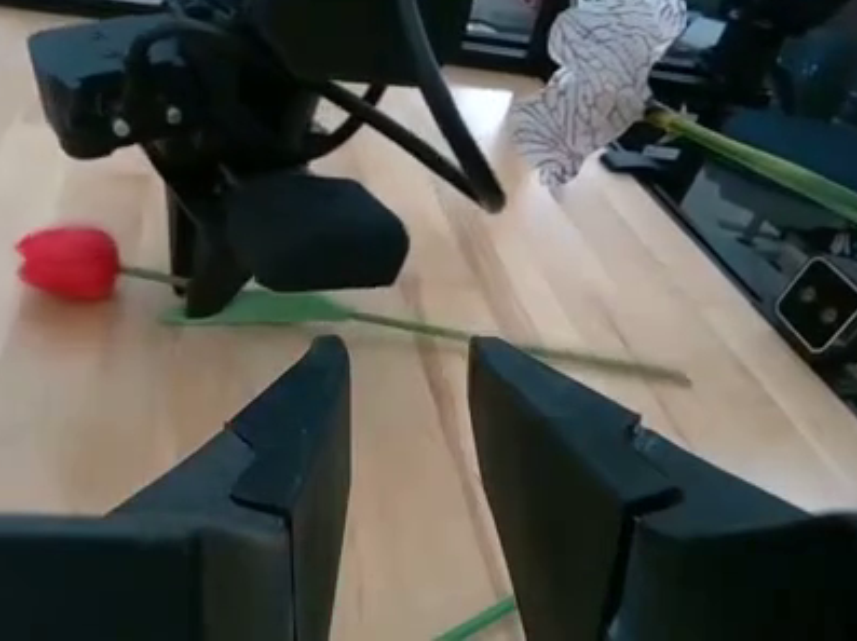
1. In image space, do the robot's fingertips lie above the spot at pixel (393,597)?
yes
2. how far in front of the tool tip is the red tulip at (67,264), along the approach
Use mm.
203
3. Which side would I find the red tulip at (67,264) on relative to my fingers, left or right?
left
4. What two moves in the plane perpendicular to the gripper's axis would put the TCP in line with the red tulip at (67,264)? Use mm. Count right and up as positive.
[-139, -55]
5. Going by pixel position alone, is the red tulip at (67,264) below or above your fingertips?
above
